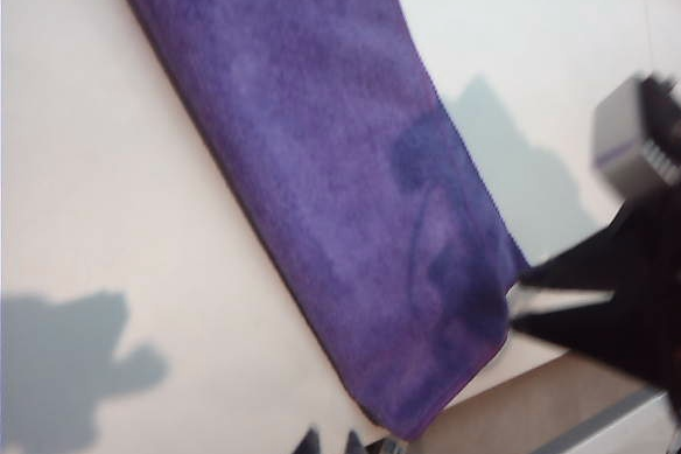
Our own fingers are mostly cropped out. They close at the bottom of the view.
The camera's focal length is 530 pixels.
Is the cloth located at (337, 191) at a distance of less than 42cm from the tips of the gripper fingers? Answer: Yep
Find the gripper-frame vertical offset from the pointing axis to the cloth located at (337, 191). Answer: 3.8cm down
